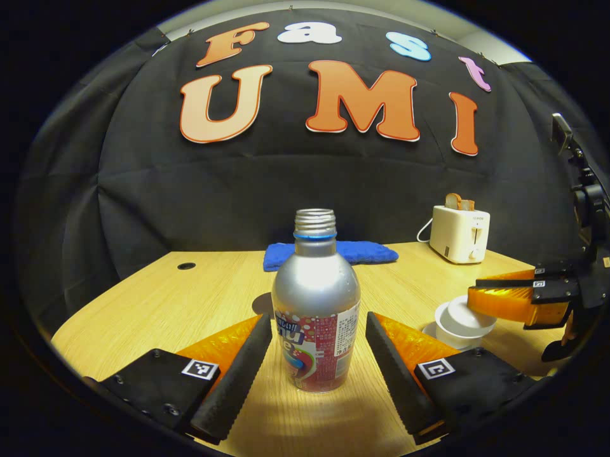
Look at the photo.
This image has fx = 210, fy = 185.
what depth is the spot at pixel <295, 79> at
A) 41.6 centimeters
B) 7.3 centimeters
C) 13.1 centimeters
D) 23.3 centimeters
A) 41.6 centimeters
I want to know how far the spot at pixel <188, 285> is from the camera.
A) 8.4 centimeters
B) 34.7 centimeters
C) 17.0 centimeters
B) 34.7 centimeters
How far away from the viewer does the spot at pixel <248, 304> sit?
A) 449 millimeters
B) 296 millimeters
B) 296 millimeters
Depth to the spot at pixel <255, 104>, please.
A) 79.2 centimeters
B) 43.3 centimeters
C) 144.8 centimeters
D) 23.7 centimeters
B) 43.3 centimeters
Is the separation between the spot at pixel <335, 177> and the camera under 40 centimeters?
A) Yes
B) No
B) No
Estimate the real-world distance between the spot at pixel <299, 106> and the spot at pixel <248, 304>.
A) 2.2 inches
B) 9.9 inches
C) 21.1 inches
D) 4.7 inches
C) 21.1 inches
